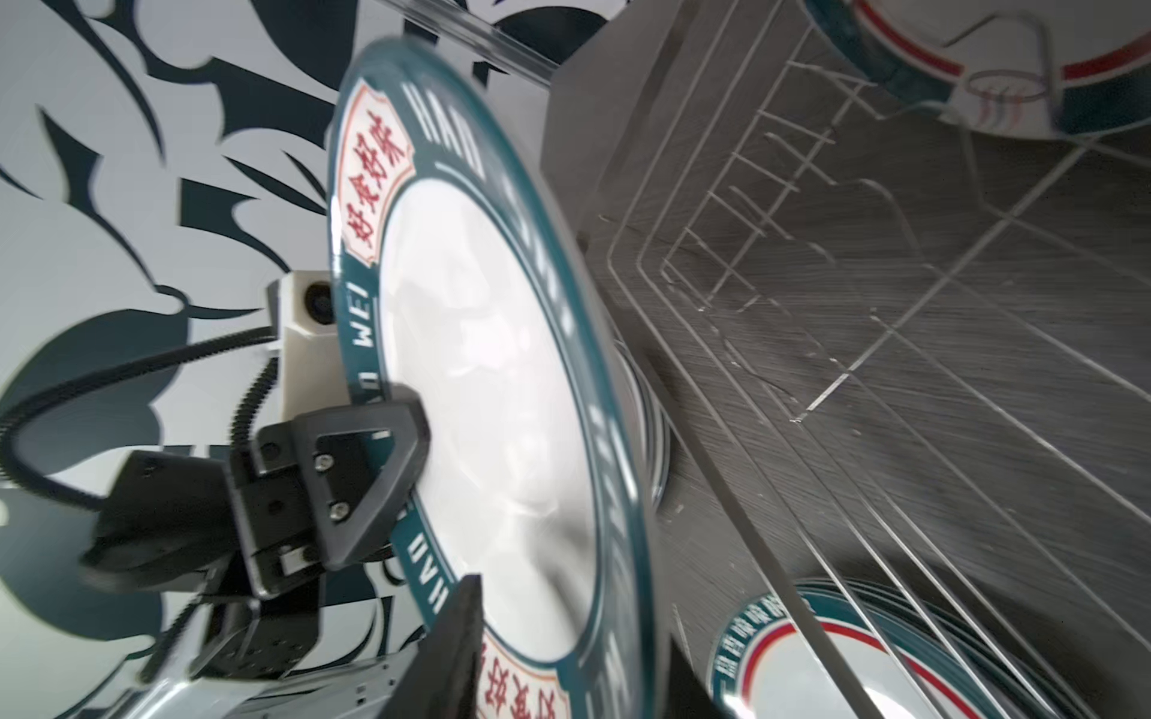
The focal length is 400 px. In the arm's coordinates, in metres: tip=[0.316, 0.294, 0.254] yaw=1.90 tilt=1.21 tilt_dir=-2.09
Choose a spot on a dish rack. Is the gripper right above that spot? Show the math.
Dish rack: at (865, 450)
Where the gripper would land: (578, 589)
Gap right in the picture ~ -0.025 m, after correcting for the viewing angle (in raw pixels, the point is right of the landing spot)
Gap up in the picture ~ 0.044 m
Picture right, in the arm's axes = (cos(yaw), sin(yaw)) = (cos(1.90), sin(1.90)) = (-0.323, 0.946)
Picture up, in the arm's axes = (-sin(yaw), cos(yaw)) = (-0.946, -0.323)
Move = gap right * picture right + gap up * picture up = -0.025 * (-0.323, 0.946) + 0.044 * (-0.946, -0.323) = (-0.034, -0.038) m
New position = tip + move = (0.316, 0.294) + (-0.034, -0.038) = (0.282, 0.256) m
Distance to move = sqrt((-0.034)**2 + (-0.038)**2) = 0.051 m
Lined up (within 0.02 m)? 0.051 >= 0.02, so no
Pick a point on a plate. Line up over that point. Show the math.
Plate: at (425, 316)
Where the gripper would land: (578, 589)
Gap right in the picture ~ -0.042 m
Gap up in the picture ~ 0.077 m
Picture right, in the arm's axes = (cos(yaw), sin(yaw)) = (cos(1.90), sin(1.90)) = (-0.323, 0.946)
Picture up, in the arm's axes = (-sin(yaw), cos(yaw)) = (-0.946, -0.323)
Move = gap right * picture right + gap up * picture up = -0.042 * (-0.323, 0.946) + 0.077 * (-0.946, -0.323) = (-0.059, -0.065) m
New position = tip + move = (0.316, 0.294) + (-0.059, -0.065) = (0.257, 0.229) m
Distance to move = sqrt((-0.059)**2 + (-0.065)**2) = 0.088 m
Lined up before the move (within 0.02 m)? 0.088 >= 0.02, so no
